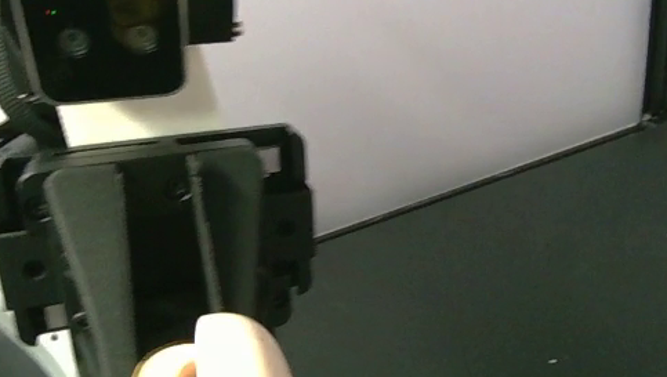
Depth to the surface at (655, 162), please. I'd say 0.77 meters.
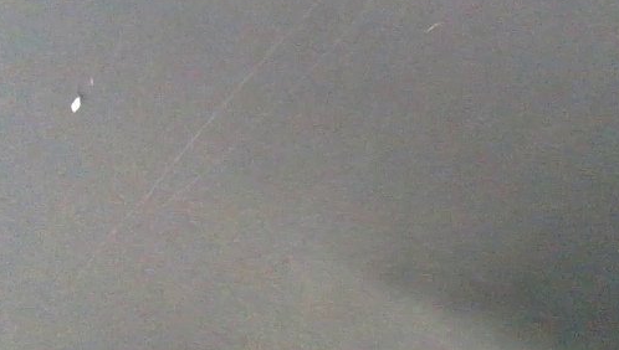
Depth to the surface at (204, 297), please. I'd say 0.22 meters.
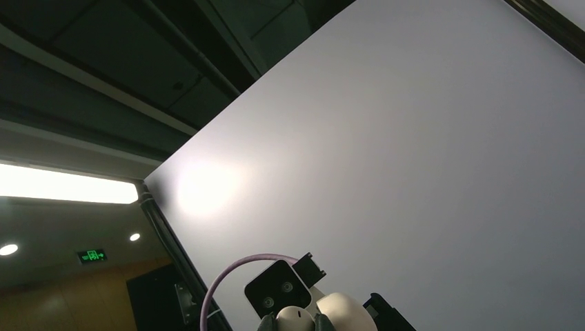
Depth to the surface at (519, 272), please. I'd say 0.60 meters.
